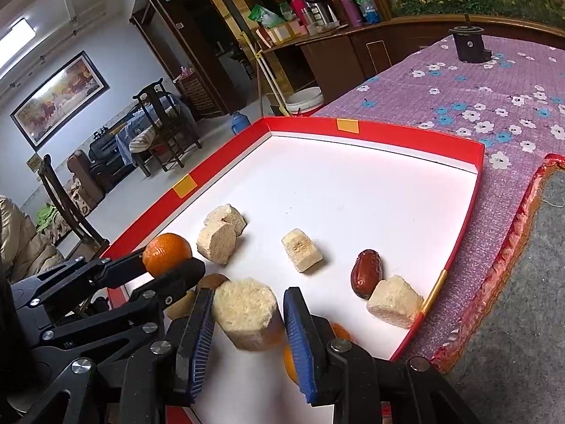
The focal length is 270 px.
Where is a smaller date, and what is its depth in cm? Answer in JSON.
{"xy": [367, 272], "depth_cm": 13.0}
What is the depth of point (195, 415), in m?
0.125
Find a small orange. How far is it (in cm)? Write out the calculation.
Position in the image: (168, 250)
Opposite edges: (143, 265), (185, 239)
Size in the image = sqrt((185 - 143)^2 + (265 - 239)^2) = 49 px
Physical size ≈ 3.3 cm
Distance from the camera = focal length * physical size / size in the image = 270 * 3.3 / 49 = 18.2 cm
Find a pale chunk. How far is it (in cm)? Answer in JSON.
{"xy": [394, 301], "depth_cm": 10.3}
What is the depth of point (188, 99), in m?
4.078
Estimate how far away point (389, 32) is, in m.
0.974
